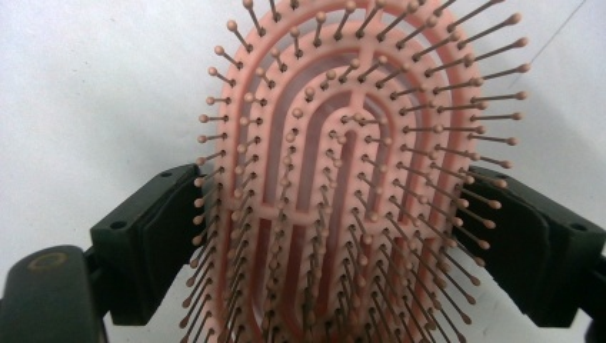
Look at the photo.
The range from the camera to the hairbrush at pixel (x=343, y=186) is eight centimetres.
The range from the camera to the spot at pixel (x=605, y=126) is nine centimetres.
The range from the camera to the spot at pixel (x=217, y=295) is eight centimetres.
